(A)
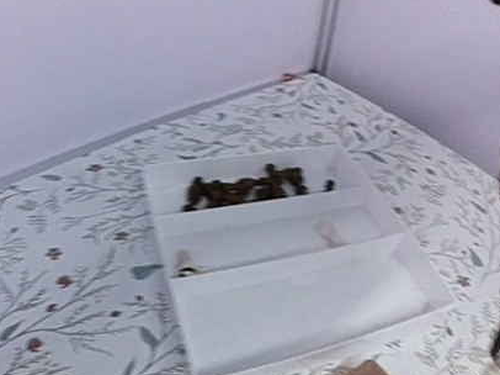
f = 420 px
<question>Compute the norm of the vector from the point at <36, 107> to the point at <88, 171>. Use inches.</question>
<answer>4.3 inches</answer>
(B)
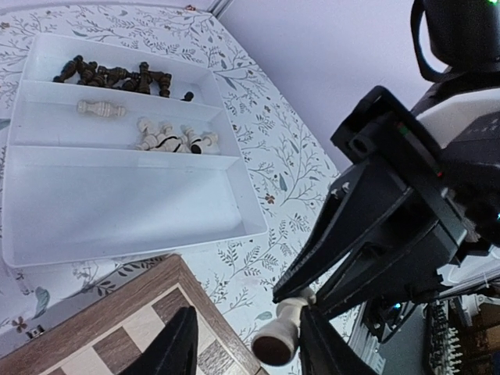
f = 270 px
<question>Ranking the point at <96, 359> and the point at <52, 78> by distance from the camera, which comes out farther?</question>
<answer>the point at <52, 78></answer>
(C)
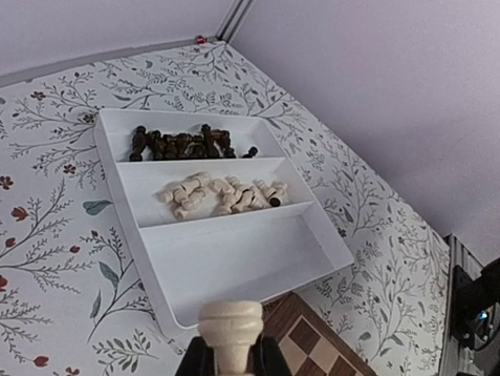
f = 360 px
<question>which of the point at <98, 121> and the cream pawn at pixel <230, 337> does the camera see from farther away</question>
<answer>the point at <98, 121></answer>
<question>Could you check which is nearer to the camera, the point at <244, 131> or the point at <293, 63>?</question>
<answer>the point at <244, 131></answer>
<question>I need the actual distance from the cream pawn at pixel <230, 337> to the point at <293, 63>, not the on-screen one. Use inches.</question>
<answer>30.7 inches</answer>
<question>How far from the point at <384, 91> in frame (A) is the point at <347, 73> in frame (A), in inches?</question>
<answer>3.6 inches</answer>
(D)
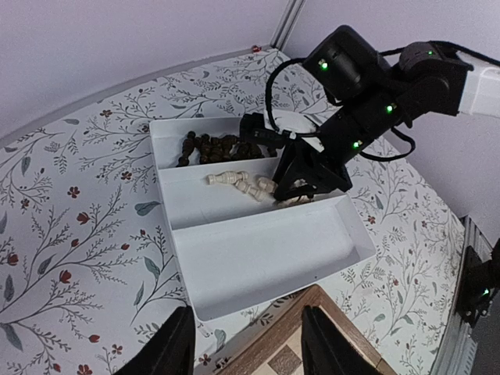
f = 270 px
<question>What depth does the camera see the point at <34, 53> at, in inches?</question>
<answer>10.2 inches</answer>
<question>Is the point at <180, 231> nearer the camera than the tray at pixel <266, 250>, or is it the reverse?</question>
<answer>the point at <180, 231></answer>
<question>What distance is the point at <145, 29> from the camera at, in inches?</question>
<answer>15.1 inches</answer>
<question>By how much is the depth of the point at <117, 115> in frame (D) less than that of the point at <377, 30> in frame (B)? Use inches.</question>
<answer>3.4 inches</answer>
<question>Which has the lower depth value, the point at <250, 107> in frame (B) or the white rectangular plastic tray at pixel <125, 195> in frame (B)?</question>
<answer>the white rectangular plastic tray at pixel <125, 195> in frame (B)</answer>
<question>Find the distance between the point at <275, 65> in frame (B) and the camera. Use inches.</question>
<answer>24.4 inches</answer>
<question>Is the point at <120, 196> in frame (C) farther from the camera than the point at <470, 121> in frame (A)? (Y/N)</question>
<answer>N</answer>
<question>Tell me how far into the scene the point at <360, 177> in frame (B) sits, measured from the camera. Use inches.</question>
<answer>4.0 inches</answer>
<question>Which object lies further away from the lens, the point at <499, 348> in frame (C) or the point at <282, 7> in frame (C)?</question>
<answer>the point at <282, 7> in frame (C)</answer>
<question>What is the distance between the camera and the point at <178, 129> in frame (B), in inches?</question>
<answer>13.1 inches</answer>
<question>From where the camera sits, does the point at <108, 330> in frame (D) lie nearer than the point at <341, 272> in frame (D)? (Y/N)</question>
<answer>Y</answer>
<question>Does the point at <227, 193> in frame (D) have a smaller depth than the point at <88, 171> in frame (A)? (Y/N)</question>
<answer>Y</answer>
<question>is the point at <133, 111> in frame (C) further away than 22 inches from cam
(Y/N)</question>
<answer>N</answer>
